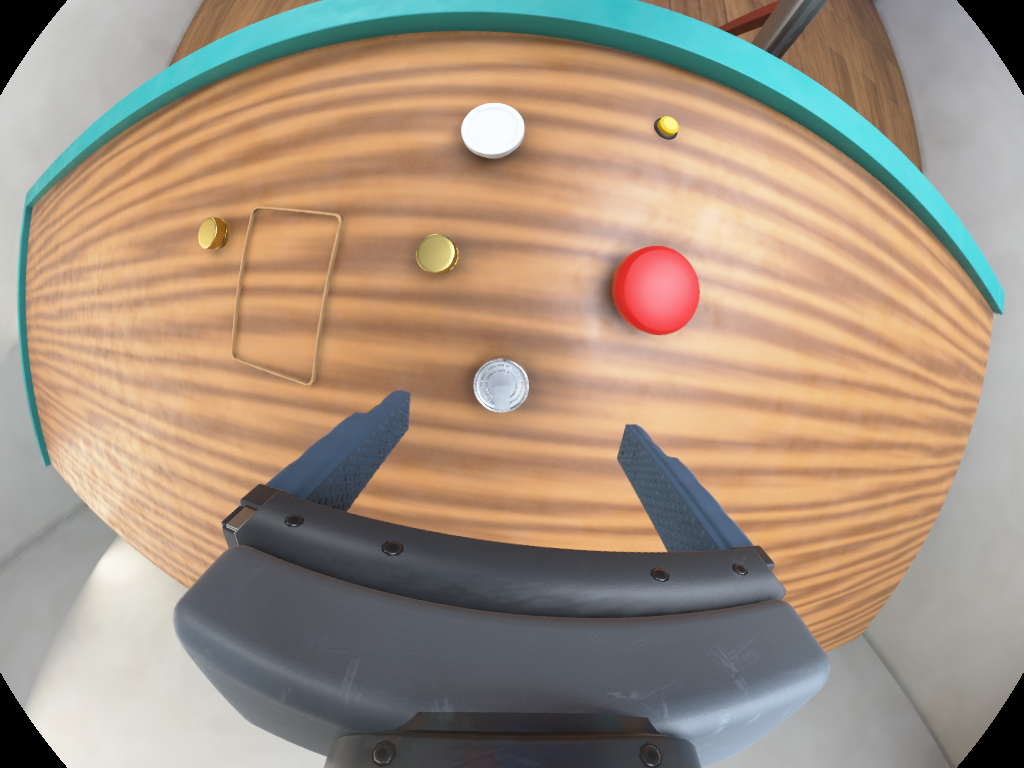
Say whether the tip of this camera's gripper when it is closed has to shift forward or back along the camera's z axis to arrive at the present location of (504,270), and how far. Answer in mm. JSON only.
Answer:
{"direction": "forward", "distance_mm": 96}

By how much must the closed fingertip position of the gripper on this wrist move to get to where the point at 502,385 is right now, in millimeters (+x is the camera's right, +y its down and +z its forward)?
(-11, -24, 98)

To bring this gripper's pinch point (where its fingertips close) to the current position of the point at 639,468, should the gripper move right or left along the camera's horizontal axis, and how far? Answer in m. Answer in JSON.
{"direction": "right", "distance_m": 0.063}

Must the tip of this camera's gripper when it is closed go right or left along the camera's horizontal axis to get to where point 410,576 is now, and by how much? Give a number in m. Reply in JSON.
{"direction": "left", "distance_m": 0.022}

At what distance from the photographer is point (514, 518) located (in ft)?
1.197

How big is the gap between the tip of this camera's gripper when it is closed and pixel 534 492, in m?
0.174

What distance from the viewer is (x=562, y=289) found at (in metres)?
0.305

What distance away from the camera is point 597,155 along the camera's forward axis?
27.2cm

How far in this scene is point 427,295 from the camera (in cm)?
31.0

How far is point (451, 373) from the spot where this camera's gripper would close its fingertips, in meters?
0.139

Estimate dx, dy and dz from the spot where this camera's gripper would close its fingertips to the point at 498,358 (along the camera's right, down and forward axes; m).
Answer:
(-0.014, -0.048, 0.098)

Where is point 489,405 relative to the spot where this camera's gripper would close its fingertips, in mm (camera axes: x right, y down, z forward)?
(-23, -7, 105)

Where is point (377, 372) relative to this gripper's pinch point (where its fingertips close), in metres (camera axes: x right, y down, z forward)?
(-0.135, -0.037, 0.123)

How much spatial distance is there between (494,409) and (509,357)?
0.048 m

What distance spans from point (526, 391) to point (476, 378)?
0.146 ft

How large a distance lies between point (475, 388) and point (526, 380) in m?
0.045

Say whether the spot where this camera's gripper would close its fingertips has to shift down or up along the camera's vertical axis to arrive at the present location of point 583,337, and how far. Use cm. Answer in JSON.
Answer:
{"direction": "up", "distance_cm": 6.8}

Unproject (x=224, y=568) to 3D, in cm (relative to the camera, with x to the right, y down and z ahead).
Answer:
(-5.4, 3.4, 4.4)

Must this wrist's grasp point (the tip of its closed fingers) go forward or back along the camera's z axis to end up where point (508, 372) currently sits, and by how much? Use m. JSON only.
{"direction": "forward", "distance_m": 0.097}

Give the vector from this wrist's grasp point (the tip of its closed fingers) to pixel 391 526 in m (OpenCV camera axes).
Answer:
(-0.030, 0.006, -0.135)
